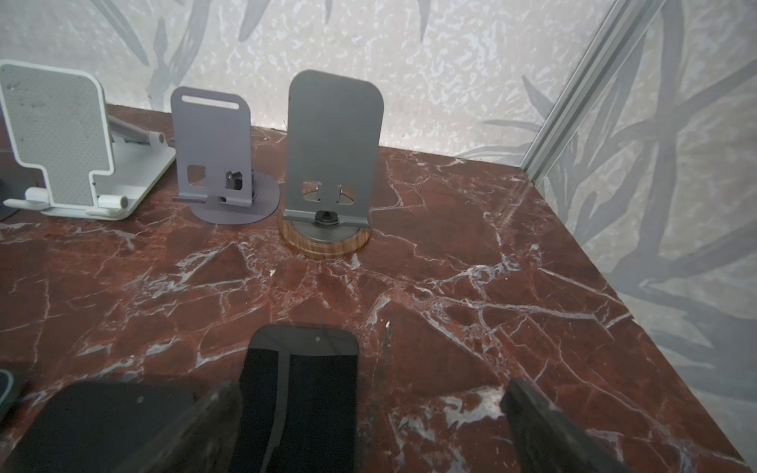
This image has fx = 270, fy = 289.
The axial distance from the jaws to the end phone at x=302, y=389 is 4 centimeters.
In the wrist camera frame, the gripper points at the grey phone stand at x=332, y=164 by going up.
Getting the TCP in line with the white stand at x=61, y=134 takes 23 centimeters to the left and 6 centimeters up.
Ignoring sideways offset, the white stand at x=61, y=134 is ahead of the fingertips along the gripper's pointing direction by 15 centimeters.
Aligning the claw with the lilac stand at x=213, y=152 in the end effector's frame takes 12 centimeters to the left and 5 centimeters up.
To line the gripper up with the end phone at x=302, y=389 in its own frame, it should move 4 centimeters to the left and 6 centimeters down.
